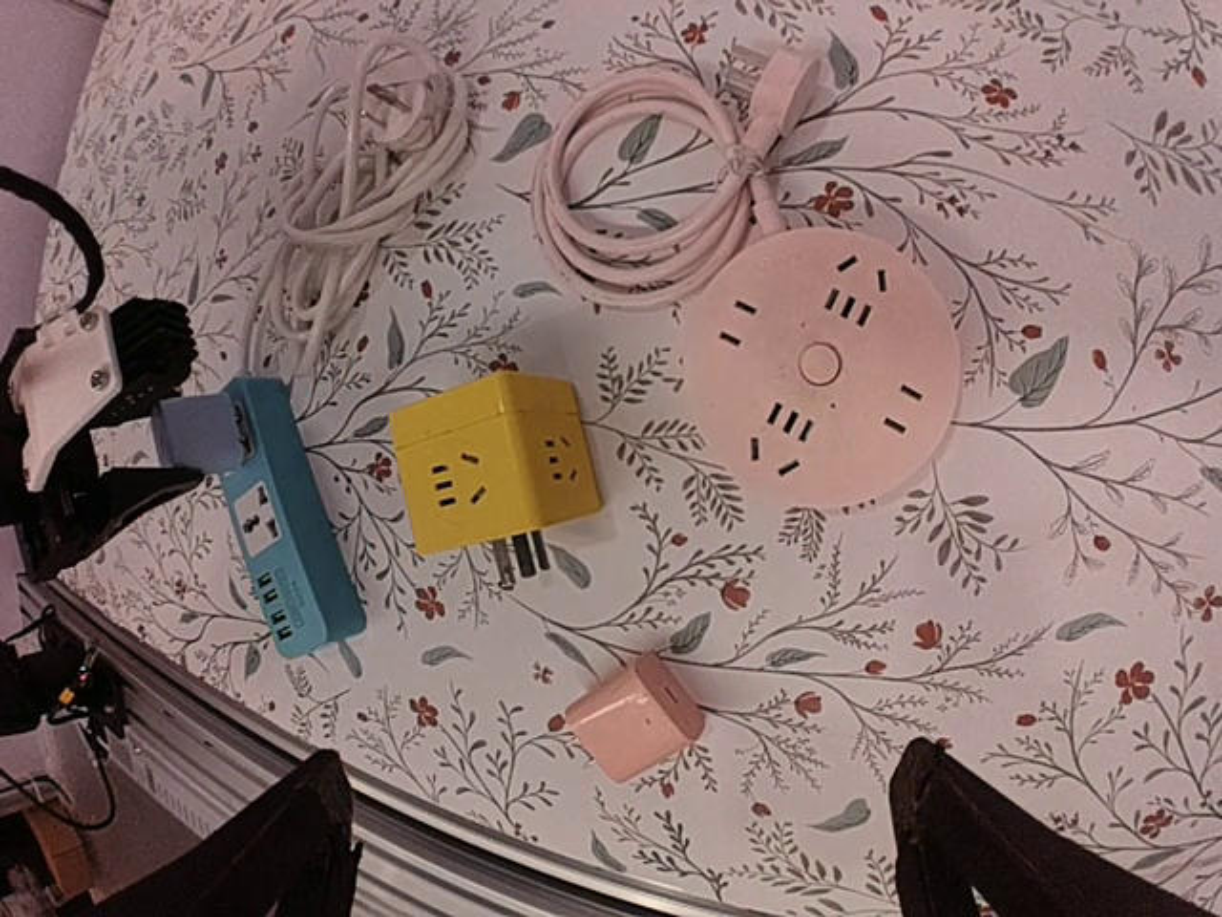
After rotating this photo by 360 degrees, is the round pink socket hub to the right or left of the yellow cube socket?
right
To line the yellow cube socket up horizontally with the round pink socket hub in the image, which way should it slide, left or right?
right
